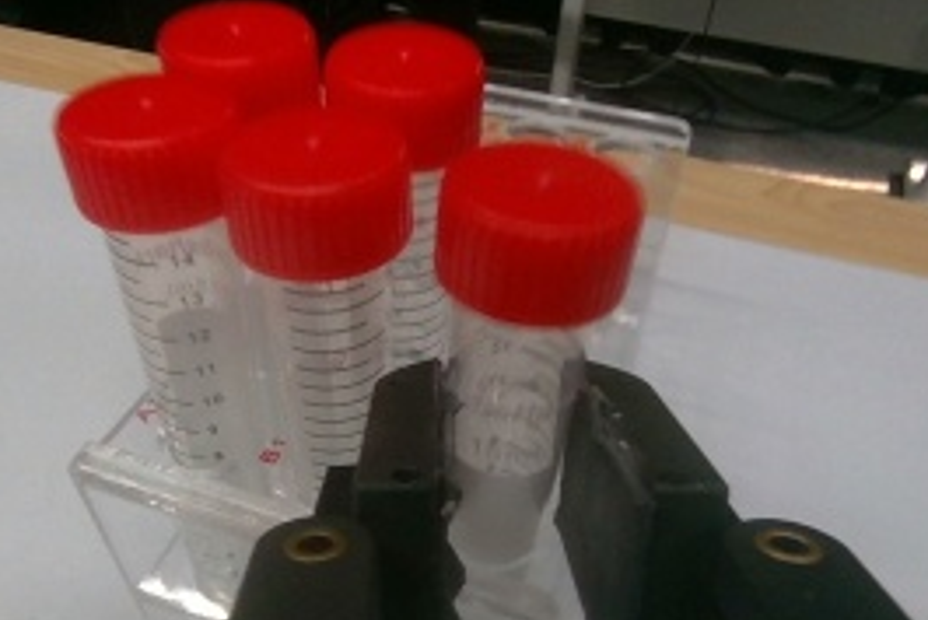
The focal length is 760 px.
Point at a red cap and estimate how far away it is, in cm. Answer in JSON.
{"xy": [541, 204], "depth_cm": 6.3}
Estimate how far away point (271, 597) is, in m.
0.06
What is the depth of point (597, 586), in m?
0.09
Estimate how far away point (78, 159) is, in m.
0.08
